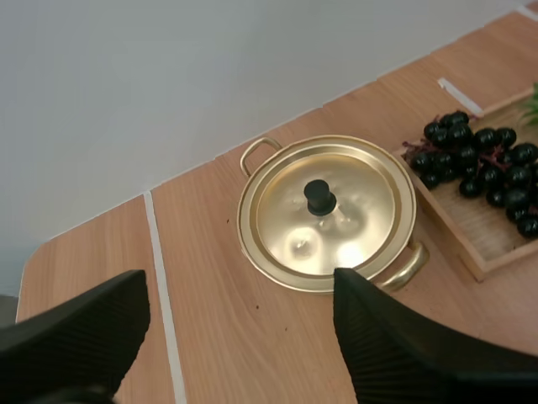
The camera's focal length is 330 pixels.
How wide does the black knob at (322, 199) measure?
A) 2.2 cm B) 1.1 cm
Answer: A
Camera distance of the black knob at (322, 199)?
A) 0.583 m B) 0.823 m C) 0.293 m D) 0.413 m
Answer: C
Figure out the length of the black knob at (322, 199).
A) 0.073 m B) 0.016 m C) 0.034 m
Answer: C
